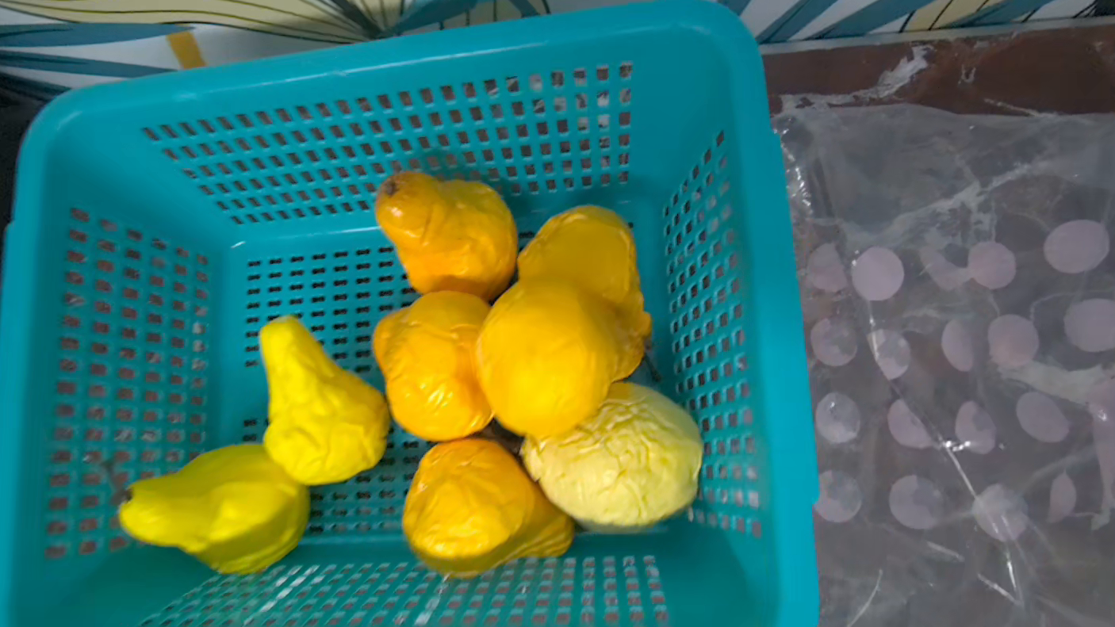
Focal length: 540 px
1. Between the yellow fruit located at (480, 517) and the teal basket located at (195, 226), what's the distance?
about 25.4 cm
2. Teleop here, how wide is the yellow fruit located at (480, 517) so I can set the jaws?
about 6.9 cm
3. Tell me how far into the scene the teal basket located at (195, 226) sits, measured from the camera.
about 33.3 cm
